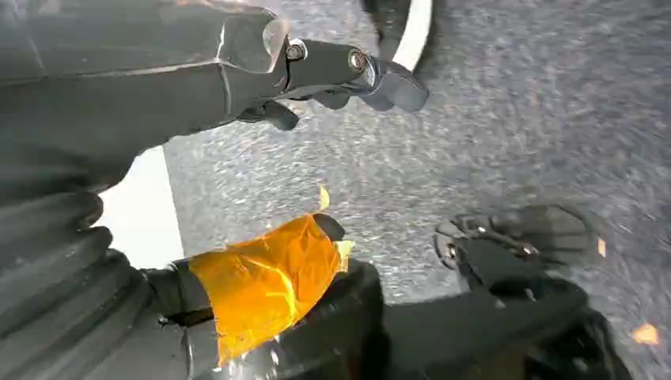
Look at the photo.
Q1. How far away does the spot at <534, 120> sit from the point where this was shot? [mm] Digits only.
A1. 562

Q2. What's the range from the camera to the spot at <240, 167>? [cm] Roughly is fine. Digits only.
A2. 117

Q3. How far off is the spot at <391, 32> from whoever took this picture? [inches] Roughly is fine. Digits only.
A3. 29

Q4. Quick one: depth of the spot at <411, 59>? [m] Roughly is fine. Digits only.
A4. 0.67

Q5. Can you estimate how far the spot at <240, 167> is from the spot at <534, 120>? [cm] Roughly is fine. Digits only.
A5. 90

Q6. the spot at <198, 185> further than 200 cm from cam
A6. no

